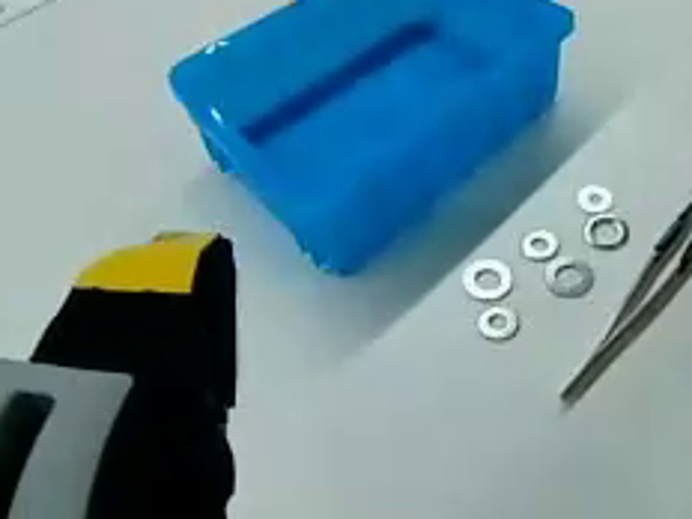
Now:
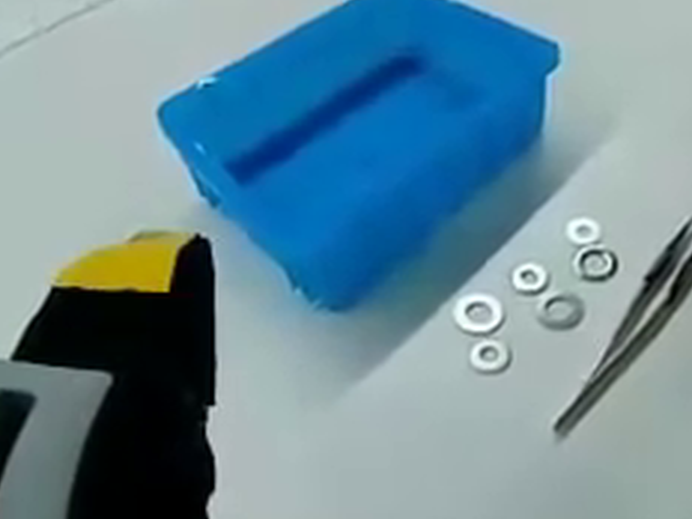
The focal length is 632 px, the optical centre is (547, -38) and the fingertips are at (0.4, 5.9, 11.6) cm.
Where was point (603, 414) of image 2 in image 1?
[610, 384]
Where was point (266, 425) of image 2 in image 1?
[278, 395]
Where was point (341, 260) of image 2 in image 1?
[351, 225]
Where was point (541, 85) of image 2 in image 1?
[555, 52]
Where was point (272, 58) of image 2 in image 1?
[285, 22]
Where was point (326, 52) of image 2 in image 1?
[340, 17]
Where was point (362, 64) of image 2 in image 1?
[376, 29]
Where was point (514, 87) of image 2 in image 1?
[527, 54]
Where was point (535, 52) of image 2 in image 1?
[549, 19]
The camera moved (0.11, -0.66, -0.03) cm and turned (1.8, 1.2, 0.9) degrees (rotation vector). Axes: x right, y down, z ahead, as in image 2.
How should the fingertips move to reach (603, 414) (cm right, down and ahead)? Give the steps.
In image 1: (610, 384)
Lens distortion: too large to triangulate
Depth ≈ 18.7 cm
Right of the camera ≈ 2.0 cm
Down from the camera ≈ 16.5 cm
From the fingertips = (right, down, depth) - fingertips = (2.0, 16.5, 18.7) - (0.4, 5.9, 11.6) = (1.6, 10.6, 7.1) cm
Would the fingertips close on that exact spot? no
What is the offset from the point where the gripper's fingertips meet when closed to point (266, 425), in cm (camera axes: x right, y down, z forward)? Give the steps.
In image 1: (278, 395)
Lens distortion: too large to triangulate
Depth ≈ 16.9 cm
Right of the camera ≈ -10.4 cm
Down from the camera ≈ 17.1 cm
From the fingertips = (right, down, depth) - fingertips = (-10.4, 17.1, 16.9) - (0.4, 5.9, 11.6) = (-10.8, 11.2, 5.3) cm
Would the fingertips close on that exact spot? no
